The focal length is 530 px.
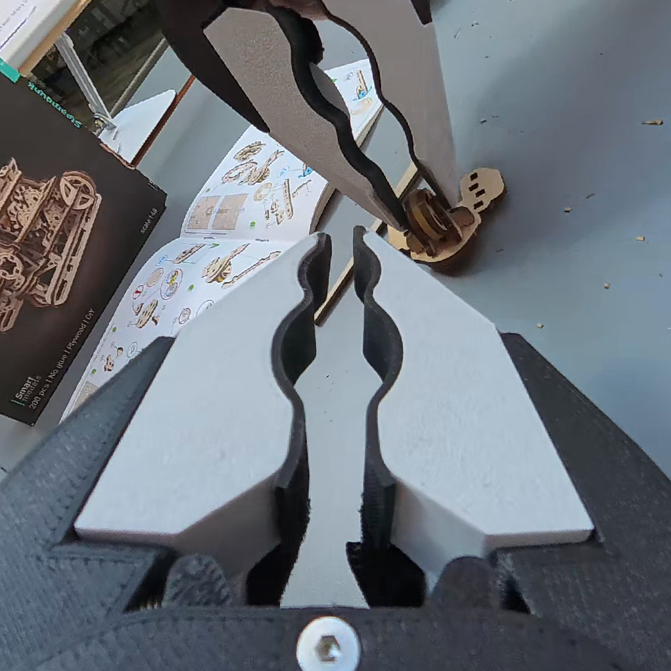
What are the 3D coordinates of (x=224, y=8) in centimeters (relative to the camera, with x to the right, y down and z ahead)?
(-3.8, -11.3, 17.2)

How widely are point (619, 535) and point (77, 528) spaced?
6.6 cm

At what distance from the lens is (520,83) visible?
0.245 m

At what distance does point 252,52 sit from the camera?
0.176 metres

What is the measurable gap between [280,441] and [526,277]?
145 millimetres

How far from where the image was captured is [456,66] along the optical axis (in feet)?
0.931

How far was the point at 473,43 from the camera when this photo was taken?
0.285 meters

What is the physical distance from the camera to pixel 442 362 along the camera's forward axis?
90mm

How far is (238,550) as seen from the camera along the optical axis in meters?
0.073

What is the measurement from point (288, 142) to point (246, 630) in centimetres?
16.9

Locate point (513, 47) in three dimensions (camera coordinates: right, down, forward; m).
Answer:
(0.094, -0.152, 0.262)

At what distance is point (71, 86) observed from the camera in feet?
15.581

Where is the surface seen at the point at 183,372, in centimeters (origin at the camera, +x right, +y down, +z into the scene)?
(-2.5, 0.6, 9.0)

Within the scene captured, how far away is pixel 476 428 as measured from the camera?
0.079m

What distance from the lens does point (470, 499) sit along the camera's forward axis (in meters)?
0.070
